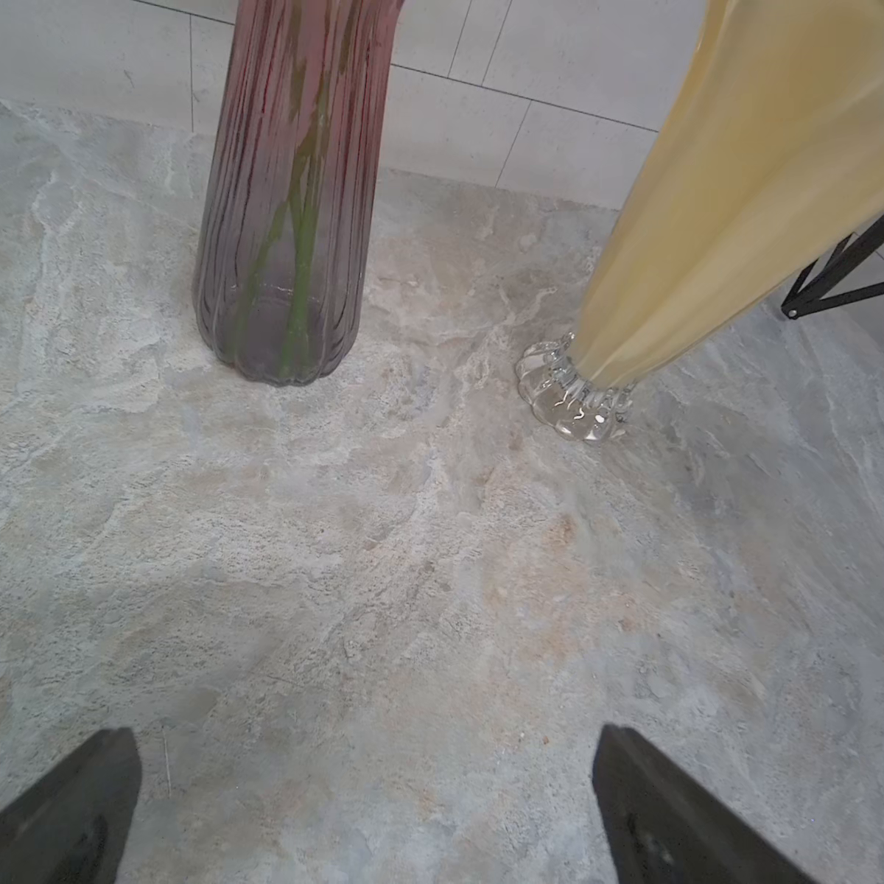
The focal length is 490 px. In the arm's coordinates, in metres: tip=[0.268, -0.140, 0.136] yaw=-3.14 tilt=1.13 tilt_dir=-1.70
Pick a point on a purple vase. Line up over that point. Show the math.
Purple vase: pixel (282, 253)
Where the gripper would land: (285, 798)
Offset right in the image ≈ -0.034 m
Offset up in the image ≈ 0.210 m
Image right, in the arm's axes = (cos(yaw), sin(yaw)) = (cos(-3.14), sin(-3.14)) = (-1.000, -0.002)
Image up, in the arm's axes = (-sin(yaw), cos(yaw)) = (0.002, -1.000)
Move = offset right * image right + offset up * image up = -0.034 * (-1.000, -0.002) + 0.210 * (0.002, -1.000) = (0.034, -0.210) m
Goal = tip + move = (0.268, -0.140) + (0.034, -0.210) = (0.302, -0.350) m
Distance to move = sqrt(0.034^2 + (-0.210)^2) = 0.213 m
Lined up already (within 0.02 m)? 0.213 >= 0.02, so no
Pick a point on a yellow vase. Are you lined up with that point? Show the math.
Yellow vase: pixel (837, 99)
Where the gripper would land: (285, 798)
Offset right in the image ≈ 0.161 m
Offset up in the image ≈ 0.195 m
Image right, in the arm's axes = (cos(yaw), sin(yaw)) = (cos(-3.14), sin(-3.14)) = (-1.000, -0.002)
Image up, in the arm's axes = (-sin(yaw), cos(yaw)) = (0.002, -1.000)
Move = offset right * image right + offset up * image up = 0.161 * (-1.000, -0.002) + 0.195 * (0.002, -1.000) = (-0.161, -0.195) m
Goal = tip + move = (0.268, -0.140) + (-0.161, -0.195) = (0.107, -0.335) m
Distance to move = sqrt((-0.161)^2 + (-0.195)^2) = 0.253 m
Lined up (within 0.02 m)? 0.253 >= 0.02, so no
